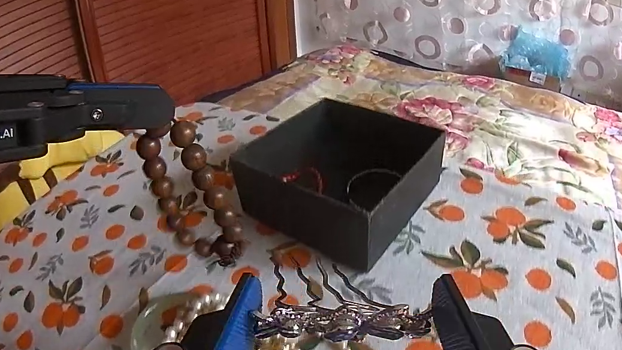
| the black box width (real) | 140 millimeters |
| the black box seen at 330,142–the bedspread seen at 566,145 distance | 881 millimeters |
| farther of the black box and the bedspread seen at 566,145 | The bedspread |
